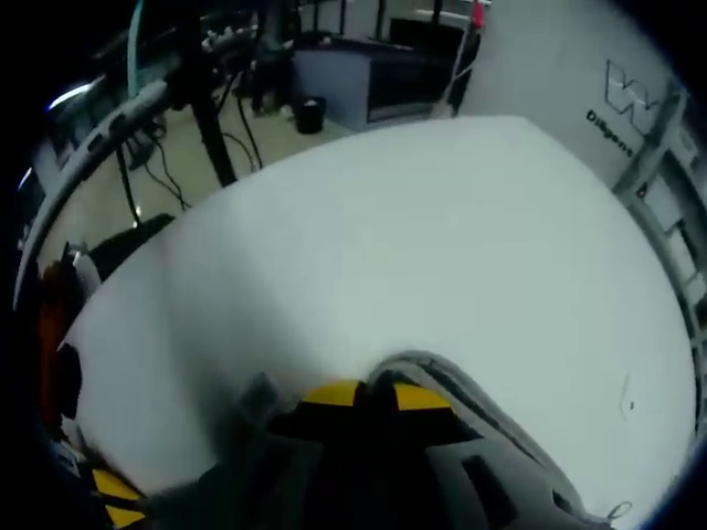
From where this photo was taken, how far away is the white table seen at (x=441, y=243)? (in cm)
18.2 cm
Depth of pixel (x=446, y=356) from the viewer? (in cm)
13.7 cm
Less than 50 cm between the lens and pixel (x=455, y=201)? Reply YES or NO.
YES
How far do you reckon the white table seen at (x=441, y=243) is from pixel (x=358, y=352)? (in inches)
4.3 in
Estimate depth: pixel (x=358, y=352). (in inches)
5.3 in
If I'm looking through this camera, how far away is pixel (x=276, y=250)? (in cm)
16.6 cm
